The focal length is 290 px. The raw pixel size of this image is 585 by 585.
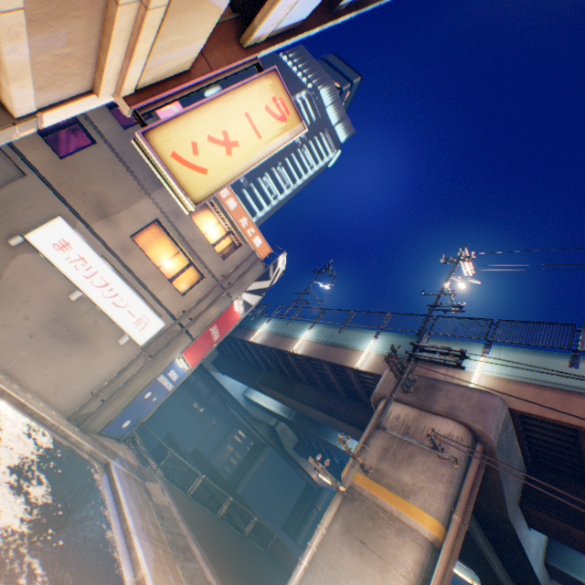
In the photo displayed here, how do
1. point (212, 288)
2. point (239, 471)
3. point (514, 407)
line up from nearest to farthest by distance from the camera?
point (514, 407) → point (212, 288) → point (239, 471)

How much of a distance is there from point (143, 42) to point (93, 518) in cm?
1040

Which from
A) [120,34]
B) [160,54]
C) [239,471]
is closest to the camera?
[120,34]

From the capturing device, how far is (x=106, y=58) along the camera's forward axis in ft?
11.4

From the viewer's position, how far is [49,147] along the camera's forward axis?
11664 millimetres

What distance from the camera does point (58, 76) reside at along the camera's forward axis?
3414mm

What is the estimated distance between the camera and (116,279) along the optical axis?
12.9 m

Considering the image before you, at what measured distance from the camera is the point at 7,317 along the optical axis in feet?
35.8

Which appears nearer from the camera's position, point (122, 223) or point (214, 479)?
point (122, 223)

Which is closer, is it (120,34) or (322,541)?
(120,34)

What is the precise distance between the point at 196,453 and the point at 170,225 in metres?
23.9

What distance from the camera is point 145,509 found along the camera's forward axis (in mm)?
10070

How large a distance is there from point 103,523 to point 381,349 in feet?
39.3

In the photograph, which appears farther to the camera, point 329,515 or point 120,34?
point 329,515

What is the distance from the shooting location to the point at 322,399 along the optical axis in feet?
61.1

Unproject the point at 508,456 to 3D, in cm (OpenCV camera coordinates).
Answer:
(708, 537, 958)

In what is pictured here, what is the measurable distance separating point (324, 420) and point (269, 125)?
58.4ft

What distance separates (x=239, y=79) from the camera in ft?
158

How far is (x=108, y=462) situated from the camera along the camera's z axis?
11.4 meters

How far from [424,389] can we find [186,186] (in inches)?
402

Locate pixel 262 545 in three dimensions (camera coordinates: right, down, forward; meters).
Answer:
(-1.89, 16.07, 18.59)

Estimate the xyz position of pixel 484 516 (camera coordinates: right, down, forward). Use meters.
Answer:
(7.13, 8.31, 10.84)

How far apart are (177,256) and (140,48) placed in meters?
12.6
